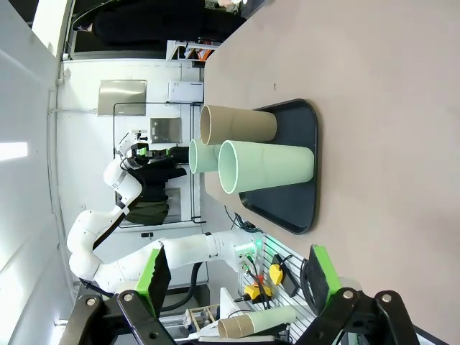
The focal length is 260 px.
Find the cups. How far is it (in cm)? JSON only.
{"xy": [269, 167], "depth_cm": 40.9}
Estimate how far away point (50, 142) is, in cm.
316.5
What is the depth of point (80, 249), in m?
0.806
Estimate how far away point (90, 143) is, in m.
3.694
